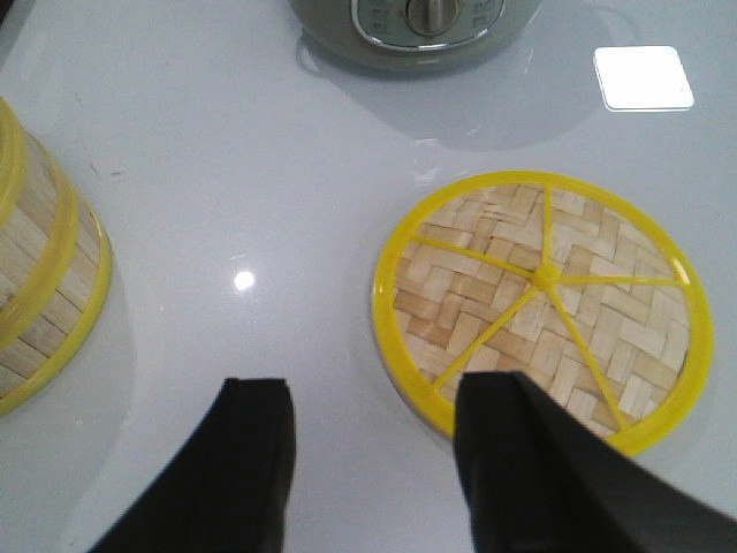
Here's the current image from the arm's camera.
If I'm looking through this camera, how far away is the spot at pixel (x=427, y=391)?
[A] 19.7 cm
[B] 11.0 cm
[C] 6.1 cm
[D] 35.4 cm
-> [D]
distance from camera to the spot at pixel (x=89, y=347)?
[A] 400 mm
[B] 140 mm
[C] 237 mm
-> [A]
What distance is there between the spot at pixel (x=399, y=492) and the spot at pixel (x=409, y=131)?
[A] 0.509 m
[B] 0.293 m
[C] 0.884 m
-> [B]
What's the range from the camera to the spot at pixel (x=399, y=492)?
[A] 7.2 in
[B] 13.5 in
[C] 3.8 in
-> [B]
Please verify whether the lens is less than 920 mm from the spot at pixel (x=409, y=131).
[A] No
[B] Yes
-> [B]
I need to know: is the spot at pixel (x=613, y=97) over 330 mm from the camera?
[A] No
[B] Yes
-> [B]
